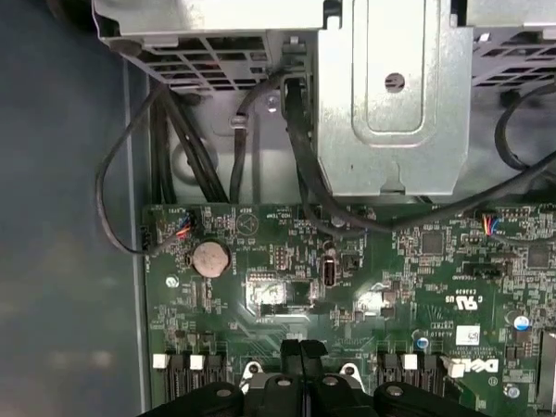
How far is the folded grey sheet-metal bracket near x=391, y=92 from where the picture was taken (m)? 0.117 meters
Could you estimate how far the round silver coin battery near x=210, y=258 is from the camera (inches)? 8.0 inches
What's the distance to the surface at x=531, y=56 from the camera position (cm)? 14.6 centimeters
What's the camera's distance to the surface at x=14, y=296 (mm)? 113 millimeters
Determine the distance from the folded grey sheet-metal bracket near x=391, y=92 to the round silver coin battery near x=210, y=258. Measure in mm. 129 millimeters
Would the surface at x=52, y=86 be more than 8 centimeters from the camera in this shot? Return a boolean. True
